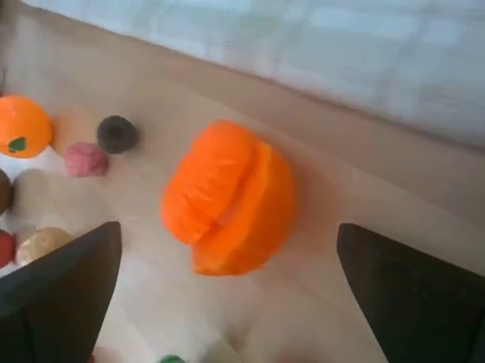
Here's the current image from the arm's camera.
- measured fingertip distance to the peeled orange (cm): 1.3
